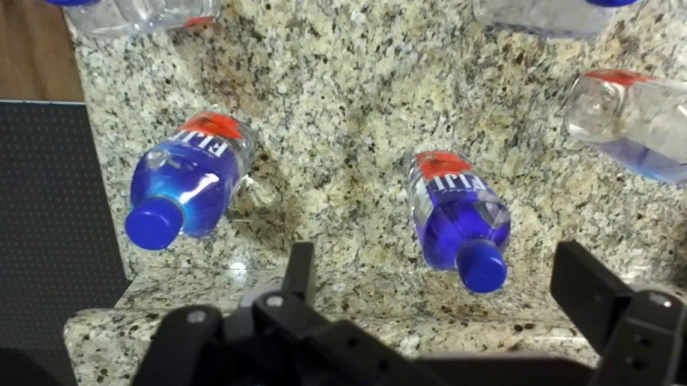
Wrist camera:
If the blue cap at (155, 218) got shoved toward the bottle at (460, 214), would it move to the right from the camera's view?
Yes
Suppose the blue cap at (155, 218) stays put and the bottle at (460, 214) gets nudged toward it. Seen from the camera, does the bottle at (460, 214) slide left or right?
Left
